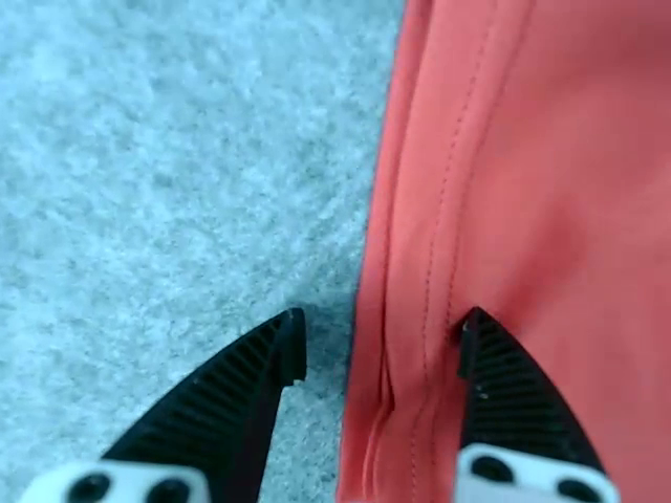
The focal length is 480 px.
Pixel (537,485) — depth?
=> 73 millimetres.
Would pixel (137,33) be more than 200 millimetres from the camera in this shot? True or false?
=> False.
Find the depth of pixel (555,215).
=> Pixel (555,215) sits about 113 millimetres away.
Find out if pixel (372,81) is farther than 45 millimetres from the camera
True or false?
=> True.
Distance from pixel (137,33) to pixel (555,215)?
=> It's about 100 millimetres.
